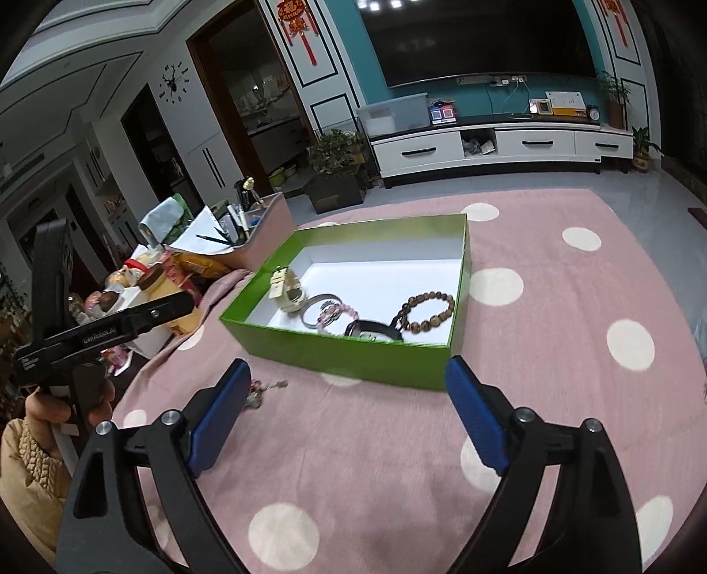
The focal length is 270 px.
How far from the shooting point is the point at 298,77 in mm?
1662

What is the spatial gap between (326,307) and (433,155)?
1622 millimetres

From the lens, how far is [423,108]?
1.415m

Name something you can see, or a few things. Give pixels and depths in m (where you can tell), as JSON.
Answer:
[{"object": "red bracelet", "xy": [255, 398]}, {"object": "box", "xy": [345, 353], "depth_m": 0.239}, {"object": "cloth", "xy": [575, 398]}]

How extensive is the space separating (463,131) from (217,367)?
6.155 feet

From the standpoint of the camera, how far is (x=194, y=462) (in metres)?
0.058

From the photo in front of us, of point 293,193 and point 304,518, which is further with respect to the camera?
point 293,193

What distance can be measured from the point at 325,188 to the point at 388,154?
49.0cm

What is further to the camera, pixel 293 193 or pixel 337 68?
pixel 293 193

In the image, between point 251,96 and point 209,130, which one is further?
point 251,96

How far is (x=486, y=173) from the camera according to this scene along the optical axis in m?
1.575

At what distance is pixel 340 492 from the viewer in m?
0.182

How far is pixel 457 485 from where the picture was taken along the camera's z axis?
0.157 m

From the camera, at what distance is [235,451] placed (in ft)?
0.781

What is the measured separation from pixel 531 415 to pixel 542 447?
0.014m

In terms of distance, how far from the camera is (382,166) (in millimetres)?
1751

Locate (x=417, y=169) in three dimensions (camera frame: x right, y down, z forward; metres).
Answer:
(0.464, -0.797, 1.695)

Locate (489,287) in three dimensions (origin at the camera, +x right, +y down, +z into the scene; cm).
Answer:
(17.2, 0.1, 30.4)
